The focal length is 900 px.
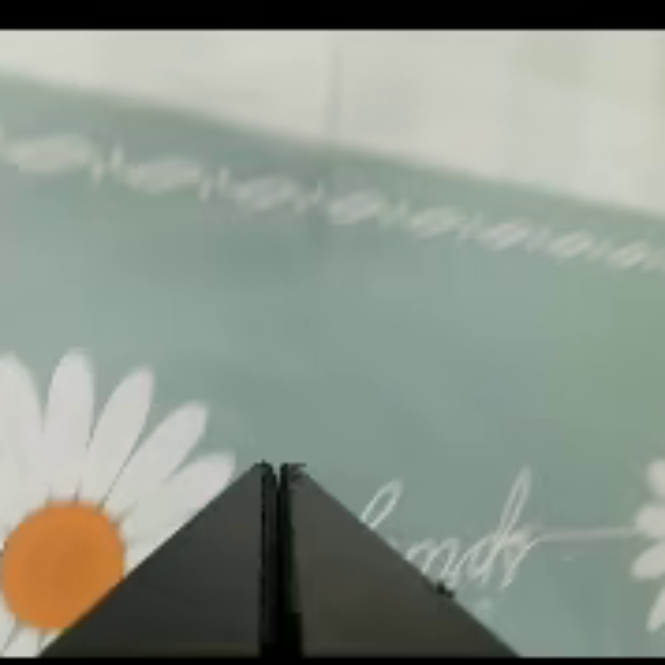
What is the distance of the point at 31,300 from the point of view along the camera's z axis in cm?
25.2

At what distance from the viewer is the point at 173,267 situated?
275mm

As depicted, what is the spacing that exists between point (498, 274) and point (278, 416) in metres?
0.107

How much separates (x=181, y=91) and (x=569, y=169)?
16.7 centimetres

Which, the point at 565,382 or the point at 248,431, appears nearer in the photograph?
the point at 248,431

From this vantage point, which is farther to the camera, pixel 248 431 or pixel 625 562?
pixel 625 562

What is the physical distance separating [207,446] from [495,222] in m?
0.141

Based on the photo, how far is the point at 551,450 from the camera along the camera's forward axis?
369mm

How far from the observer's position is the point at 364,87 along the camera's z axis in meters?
0.306

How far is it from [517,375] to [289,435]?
10.4 centimetres

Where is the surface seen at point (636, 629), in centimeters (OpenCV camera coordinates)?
(13.5, 13.2, 40.2)

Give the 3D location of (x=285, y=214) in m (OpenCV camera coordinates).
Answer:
(-0.015, -0.039, 0.295)

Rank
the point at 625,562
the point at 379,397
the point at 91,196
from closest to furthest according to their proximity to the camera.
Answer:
1. the point at 91,196
2. the point at 379,397
3. the point at 625,562

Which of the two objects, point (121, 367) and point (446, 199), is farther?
point (446, 199)

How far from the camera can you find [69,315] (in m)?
0.259

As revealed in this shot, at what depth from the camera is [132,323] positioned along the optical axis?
269mm

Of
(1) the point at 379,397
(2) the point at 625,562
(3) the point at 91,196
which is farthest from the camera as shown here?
(2) the point at 625,562

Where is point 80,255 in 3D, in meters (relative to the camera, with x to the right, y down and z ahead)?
(-0.073, -0.022, 0.259)

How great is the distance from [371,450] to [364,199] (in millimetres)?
88

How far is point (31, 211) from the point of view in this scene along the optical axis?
0.250 metres

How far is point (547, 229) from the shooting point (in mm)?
359

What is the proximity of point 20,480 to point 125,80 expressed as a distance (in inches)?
4.72

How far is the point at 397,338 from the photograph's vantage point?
32.4cm
